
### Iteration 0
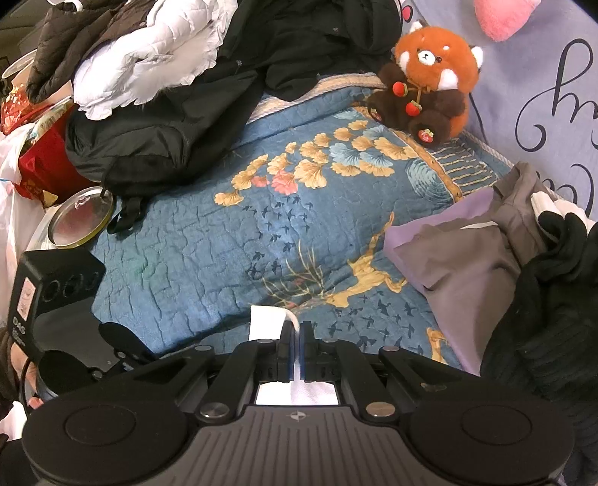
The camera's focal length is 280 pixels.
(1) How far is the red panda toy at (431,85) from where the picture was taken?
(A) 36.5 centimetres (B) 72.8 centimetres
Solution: A
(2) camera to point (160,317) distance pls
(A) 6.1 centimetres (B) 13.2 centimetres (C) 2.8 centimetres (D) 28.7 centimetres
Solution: D
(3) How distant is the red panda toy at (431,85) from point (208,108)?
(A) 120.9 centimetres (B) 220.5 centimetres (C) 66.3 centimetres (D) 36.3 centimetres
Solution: D
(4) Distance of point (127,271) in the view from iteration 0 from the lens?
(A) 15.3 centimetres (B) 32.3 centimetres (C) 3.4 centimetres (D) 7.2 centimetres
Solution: B

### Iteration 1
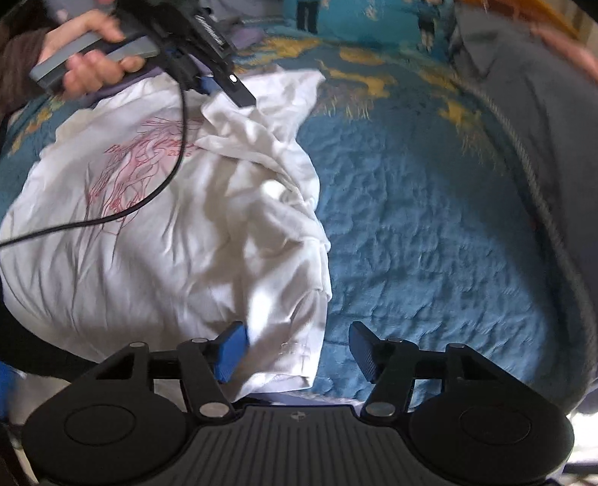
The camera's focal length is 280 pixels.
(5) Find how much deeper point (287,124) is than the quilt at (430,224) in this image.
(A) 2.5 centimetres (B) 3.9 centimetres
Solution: B
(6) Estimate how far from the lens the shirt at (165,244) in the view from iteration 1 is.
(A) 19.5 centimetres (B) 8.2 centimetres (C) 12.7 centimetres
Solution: A
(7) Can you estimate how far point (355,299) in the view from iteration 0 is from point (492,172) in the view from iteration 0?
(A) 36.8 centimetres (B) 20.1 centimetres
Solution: A
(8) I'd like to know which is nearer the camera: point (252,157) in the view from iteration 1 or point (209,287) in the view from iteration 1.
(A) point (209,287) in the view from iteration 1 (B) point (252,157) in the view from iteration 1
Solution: A
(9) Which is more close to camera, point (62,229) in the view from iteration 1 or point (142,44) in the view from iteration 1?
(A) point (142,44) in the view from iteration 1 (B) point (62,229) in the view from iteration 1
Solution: A
